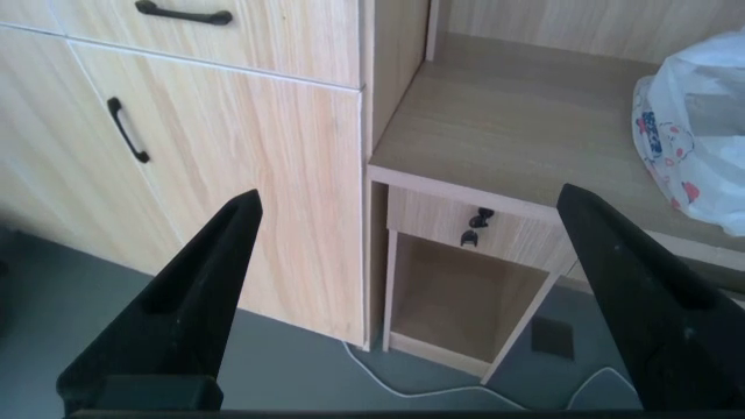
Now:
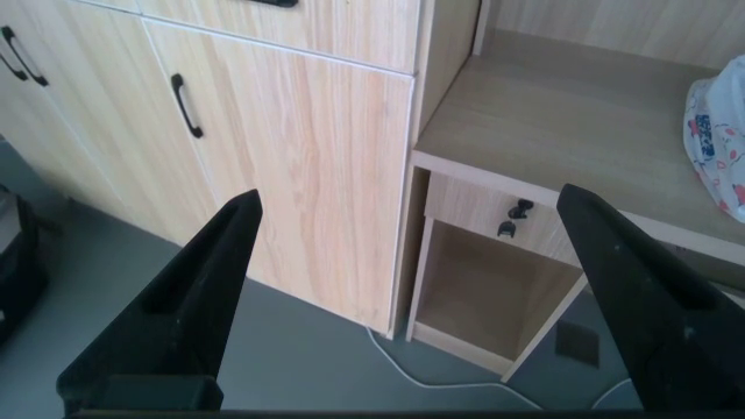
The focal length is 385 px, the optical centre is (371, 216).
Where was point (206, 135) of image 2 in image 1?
[153, 159]
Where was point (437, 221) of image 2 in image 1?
[400, 234]
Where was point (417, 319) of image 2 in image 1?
[392, 329]
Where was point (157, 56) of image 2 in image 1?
[90, 79]
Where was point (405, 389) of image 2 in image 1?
[385, 401]
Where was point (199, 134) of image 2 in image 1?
[145, 159]
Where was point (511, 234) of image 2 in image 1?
[474, 243]
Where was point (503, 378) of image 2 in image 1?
[482, 381]
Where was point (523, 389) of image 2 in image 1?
[502, 389]
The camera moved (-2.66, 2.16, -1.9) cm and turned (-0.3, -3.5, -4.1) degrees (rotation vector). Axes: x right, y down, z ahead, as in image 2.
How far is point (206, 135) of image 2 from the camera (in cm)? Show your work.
Match in image 1: (153, 159)
Lens distortion: small
Corrected for the turn = (153, 159) rotated by (0.3, 3.5, 4.1) degrees = (187, 145)
Shift in x = 187 - 206 = -19 px
Pixels from centre = 187 - 371 = -184 px
Depth = (focal length * move right - pixels from centre * move ahead) / shift = (385 * (-2.66) - (-184) * (-1.9)) / (-19) = (-1024.1 - 349.6) / (-19) = -1373.7 / (-19) = 72.3 cm
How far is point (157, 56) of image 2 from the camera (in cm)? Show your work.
Match in image 1: (90, 79)
Lens distortion: small
Corrected for the turn = (90, 79) rotated by (0.3, 3.5, 4.1) degrees = (134, 64)
Shift in x = 134 - 157 = -23 px
Pixels from centre = 134 - 371 = -237 px
Depth = (focal length * move right - pixels from centre * move ahead) / shift = (385 * (-2.66) - (-237) * (-1.9)) / (-23) = (-1024.1 - 450.3) / (-23) = -1474.4 / (-23) = 64.1 cm
